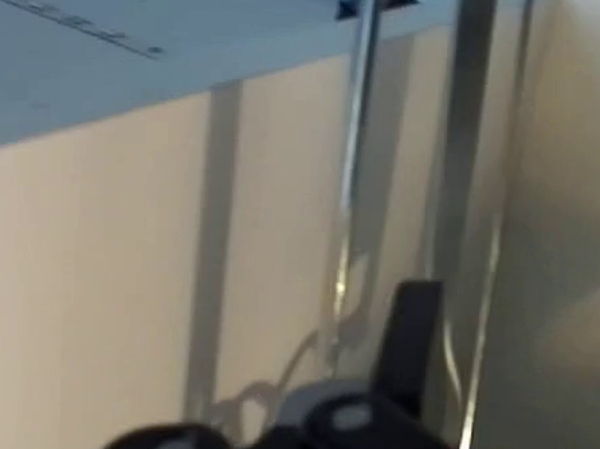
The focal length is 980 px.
The depth of the white cabinet located at <43, 278> is 22.2 centimeters.
The camera sees point <556, 310> at a depth of 46.9 centimeters.
The actual distance between the white cabinet located at <43, 278> and point <534, 189> is close to 28.8 centimeters.
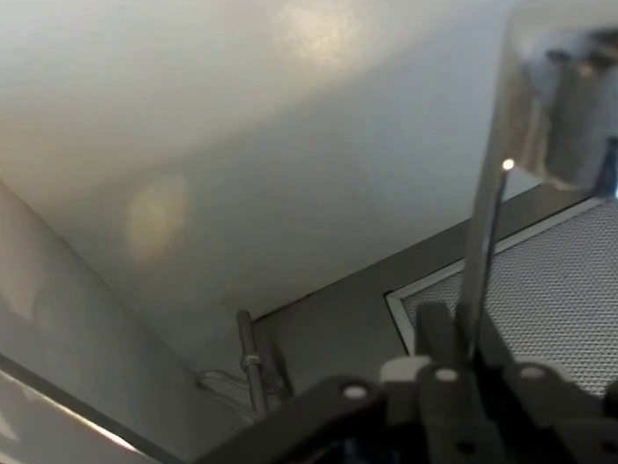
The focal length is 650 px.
The depth of point <332, 394> is 11.6 centimeters.
The camera sees point <74, 327> at a depth of 38.0 centimeters.
The actual distance between point <179, 97> and point <18, 243> is close to 12.3 centimeters.
